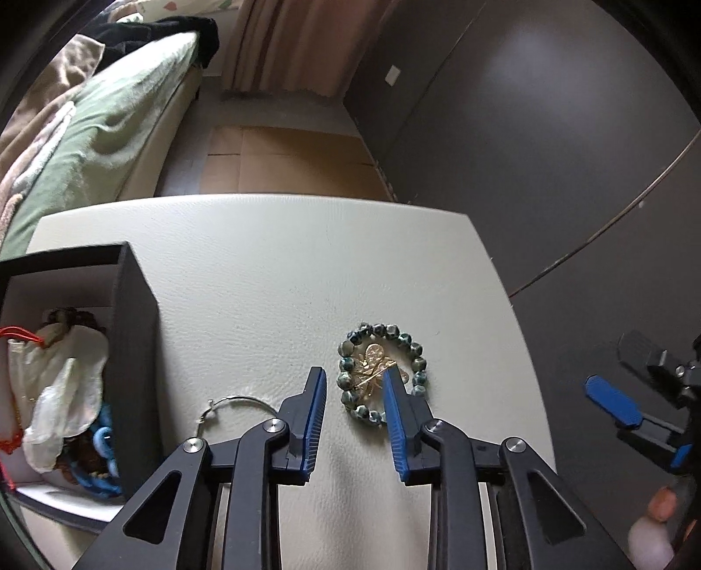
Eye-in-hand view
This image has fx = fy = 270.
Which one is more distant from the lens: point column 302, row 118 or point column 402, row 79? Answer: point column 302, row 118
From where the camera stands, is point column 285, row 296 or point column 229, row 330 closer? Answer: point column 229, row 330
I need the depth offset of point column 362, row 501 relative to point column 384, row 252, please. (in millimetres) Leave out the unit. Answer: -84
